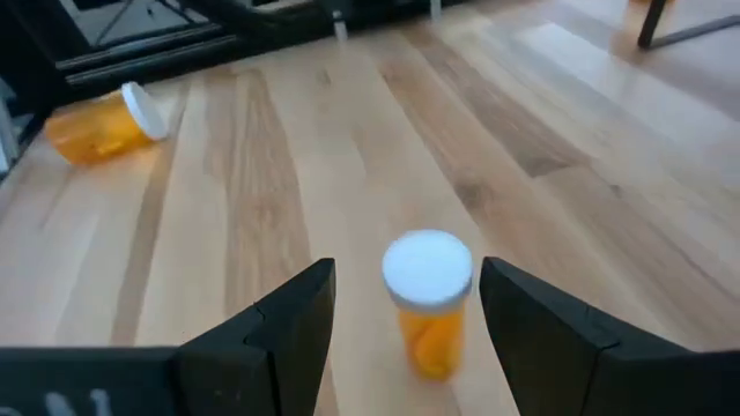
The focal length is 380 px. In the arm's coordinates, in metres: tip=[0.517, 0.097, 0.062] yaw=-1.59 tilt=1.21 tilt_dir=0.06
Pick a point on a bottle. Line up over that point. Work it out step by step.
Bottle: pixel (428, 303)
Going straight down, the gripper lands at: (410, 273)
Error right in the image ≈ 0.004 m
Error up in the image ≈ -0.010 m
Image right, in the arm's axes = (cos(yaw), sin(yaw)) = (cos(-1.59), sin(-1.59)) = (-0.019, -1.000)
Image up, in the arm's axes = (-sin(yaw), cos(yaw)) = (1.000, -0.019)
Move = error right * image right + error up * image up = 0.004 * (-0.019, -1.000) + (-0.010) * (1.000, -0.019) = (-0.010, -0.004) m
Target = tip + move = (0.517, 0.097) + (-0.010, -0.004) = (0.507, 0.093) m
Distance to move = sqrt((-0.010)^2 + (-0.004)^2) = 0.011 m
Lined up before moving (within 0.02 m)? 0.011 < 0.02, so yes
